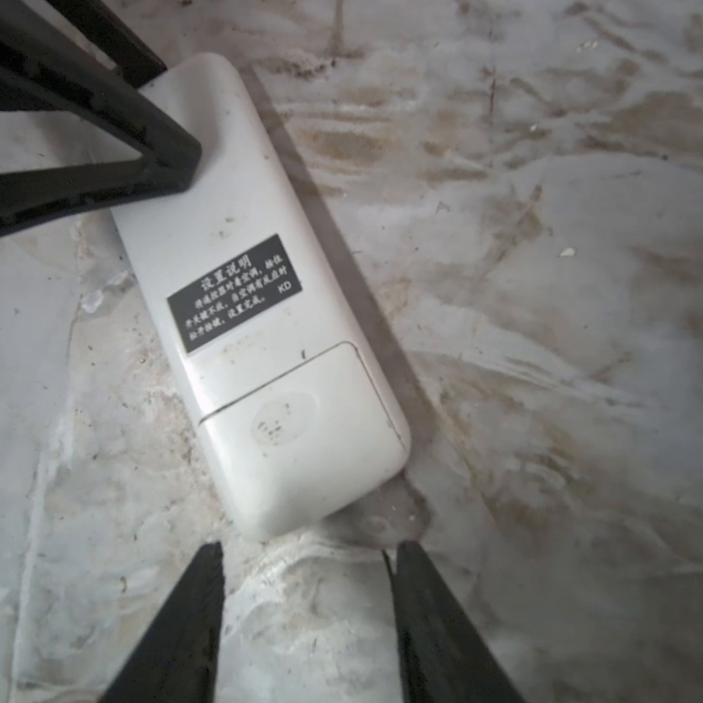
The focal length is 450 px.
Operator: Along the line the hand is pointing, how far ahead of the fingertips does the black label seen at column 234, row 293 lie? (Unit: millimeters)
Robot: 53 millimeters
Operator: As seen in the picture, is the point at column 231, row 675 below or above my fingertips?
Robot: below
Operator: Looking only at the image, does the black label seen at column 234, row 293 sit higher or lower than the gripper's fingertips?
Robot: higher
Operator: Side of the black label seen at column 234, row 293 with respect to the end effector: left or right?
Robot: left
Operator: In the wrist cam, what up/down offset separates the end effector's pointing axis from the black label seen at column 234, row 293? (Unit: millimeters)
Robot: 35 millimeters up
